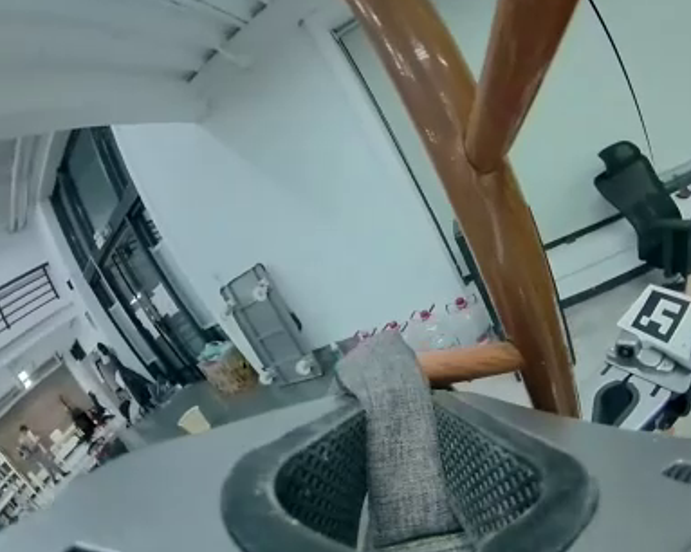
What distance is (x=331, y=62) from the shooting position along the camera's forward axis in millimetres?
1542

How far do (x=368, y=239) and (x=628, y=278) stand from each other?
2026 millimetres

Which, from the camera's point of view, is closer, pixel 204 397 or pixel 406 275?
pixel 406 275

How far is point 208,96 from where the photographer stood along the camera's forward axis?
6.162 feet

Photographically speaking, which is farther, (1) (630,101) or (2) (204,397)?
(2) (204,397)

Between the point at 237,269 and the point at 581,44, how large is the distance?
323.5 cm

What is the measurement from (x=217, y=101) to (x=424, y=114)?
2.46 meters

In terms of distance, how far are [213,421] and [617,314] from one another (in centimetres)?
371.7

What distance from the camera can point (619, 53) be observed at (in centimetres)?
90.8

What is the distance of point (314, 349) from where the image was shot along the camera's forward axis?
2.52 m

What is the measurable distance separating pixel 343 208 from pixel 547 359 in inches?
74.04

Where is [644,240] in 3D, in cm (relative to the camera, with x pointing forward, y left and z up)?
(107.9, -187.4, 20.5)

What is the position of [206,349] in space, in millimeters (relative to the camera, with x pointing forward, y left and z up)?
(3092, 1642, -853)

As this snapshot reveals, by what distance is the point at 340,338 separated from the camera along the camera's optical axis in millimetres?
2382

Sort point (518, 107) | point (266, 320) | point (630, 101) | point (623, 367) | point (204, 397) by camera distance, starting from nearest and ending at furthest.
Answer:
point (518, 107) < point (623, 367) < point (630, 101) < point (266, 320) < point (204, 397)

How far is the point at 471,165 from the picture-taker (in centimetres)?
10.1

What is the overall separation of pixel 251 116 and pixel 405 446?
2.28m

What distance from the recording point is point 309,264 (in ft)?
7.17

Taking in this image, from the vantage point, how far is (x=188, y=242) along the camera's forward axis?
250.8cm

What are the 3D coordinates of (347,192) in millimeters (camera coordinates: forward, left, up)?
(1861, -2, 587)

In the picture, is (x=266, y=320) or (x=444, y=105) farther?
(x=266, y=320)

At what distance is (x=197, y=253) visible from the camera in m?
2.52

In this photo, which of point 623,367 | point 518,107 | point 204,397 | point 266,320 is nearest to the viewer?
point 518,107
